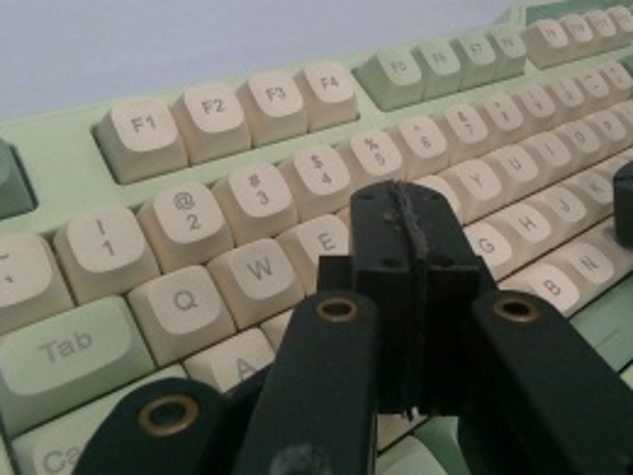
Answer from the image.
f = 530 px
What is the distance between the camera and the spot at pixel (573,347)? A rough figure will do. The z-distance from the camera to the spot at pixel (573,347) is 6 cm.
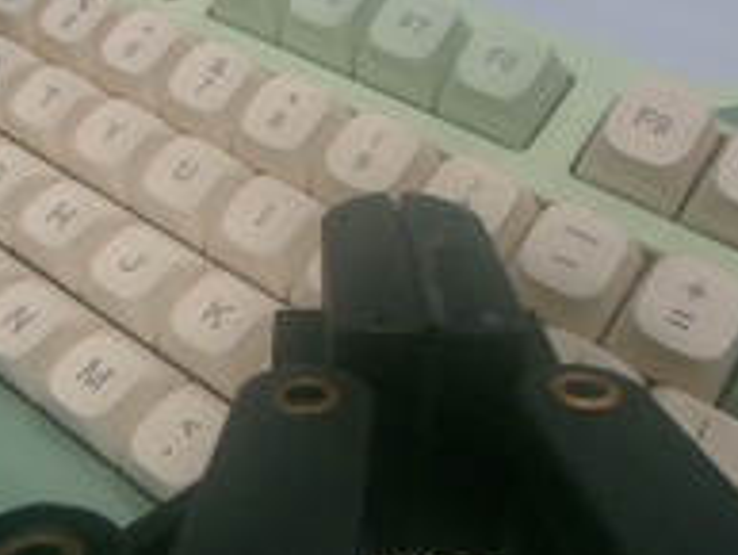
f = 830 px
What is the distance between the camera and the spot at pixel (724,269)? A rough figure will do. The z-distance from the camera to the spot at pixel (724,269) is 13 cm.
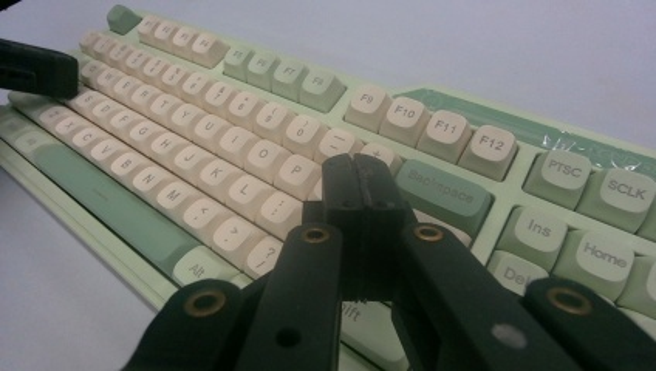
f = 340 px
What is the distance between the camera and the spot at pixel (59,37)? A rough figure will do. The z-distance from the camera to the spot at pixel (59,37) is 31 cm.
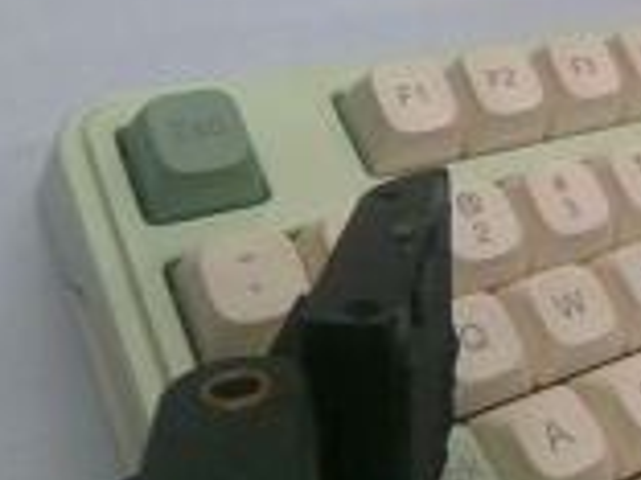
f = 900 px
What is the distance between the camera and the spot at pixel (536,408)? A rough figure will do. The z-distance from the camera to the spot at pixel (536,408) is 13 cm.
